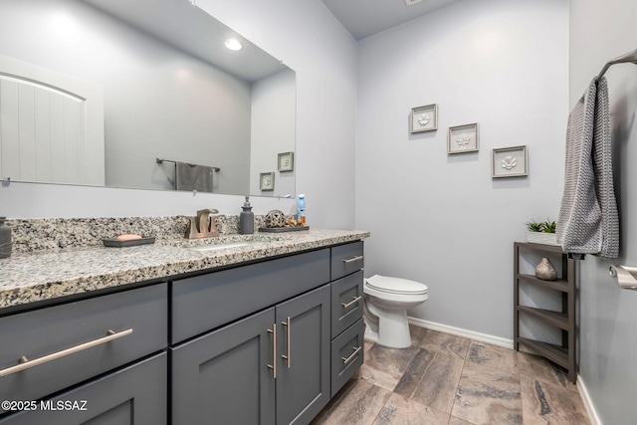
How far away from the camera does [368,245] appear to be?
8.52 feet

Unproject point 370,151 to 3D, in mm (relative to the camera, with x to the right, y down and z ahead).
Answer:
(497, -577, 2588)

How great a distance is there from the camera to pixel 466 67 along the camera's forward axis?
2.14 metres

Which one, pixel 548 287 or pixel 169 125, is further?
pixel 548 287

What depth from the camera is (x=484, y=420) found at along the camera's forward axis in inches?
51.3

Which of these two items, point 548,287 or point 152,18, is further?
point 548,287

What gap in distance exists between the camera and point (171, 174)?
1.25m

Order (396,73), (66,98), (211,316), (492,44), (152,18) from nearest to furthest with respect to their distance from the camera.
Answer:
1. (211,316)
2. (66,98)
3. (152,18)
4. (492,44)
5. (396,73)

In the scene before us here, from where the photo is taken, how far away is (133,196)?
1116 mm

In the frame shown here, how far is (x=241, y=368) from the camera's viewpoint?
2.83 feet

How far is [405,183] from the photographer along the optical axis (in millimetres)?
2398

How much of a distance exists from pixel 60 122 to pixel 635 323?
2.10 metres

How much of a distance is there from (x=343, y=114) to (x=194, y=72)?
142cm

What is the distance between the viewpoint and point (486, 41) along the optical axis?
2.06 m

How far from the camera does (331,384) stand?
1305 millimetres

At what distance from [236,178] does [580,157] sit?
1621 mm

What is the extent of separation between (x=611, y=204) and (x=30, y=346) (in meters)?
1.73

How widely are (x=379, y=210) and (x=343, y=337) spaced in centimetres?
139

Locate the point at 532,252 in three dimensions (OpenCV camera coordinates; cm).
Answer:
(149, 28, 189)

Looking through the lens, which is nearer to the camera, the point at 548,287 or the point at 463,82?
the point at 548,287

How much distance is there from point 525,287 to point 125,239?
2.39 meters

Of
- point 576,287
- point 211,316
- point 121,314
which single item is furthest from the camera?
point 576,287

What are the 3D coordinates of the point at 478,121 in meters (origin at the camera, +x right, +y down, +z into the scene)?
(1.23, -0.70, 2.09)
